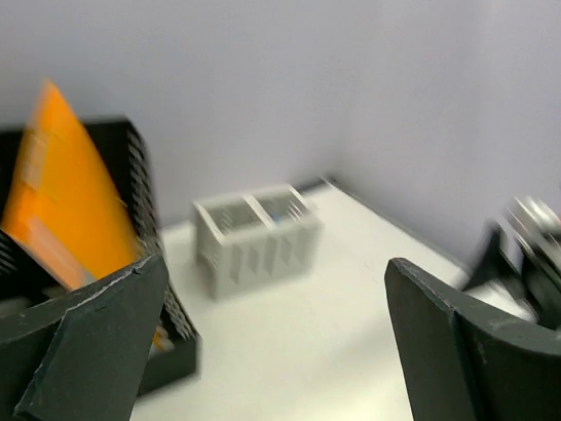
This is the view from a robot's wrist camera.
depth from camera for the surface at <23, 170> 512 mm.
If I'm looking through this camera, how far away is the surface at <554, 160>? 710 mm.
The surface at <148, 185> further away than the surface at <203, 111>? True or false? False.
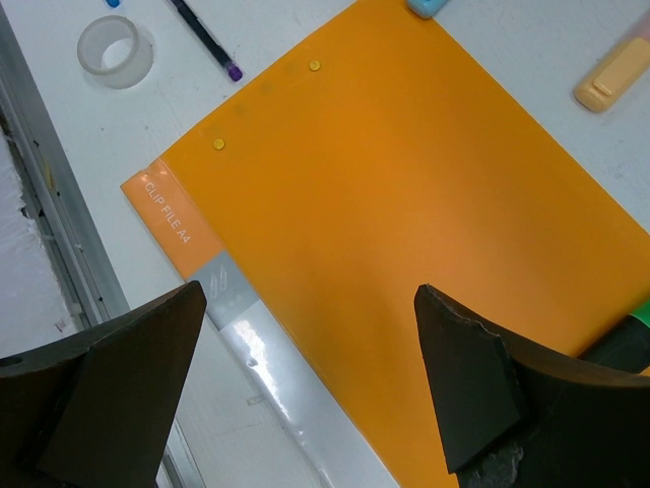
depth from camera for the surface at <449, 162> 262 mm.
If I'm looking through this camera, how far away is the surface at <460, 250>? 253 mm.
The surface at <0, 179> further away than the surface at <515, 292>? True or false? True.
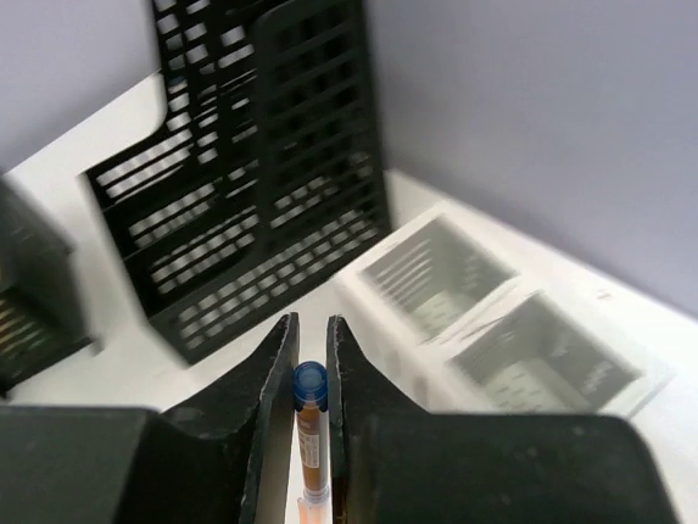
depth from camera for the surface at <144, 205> 540 mm.
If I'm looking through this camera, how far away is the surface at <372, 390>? 88 mm.
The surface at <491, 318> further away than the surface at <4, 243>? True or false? False.
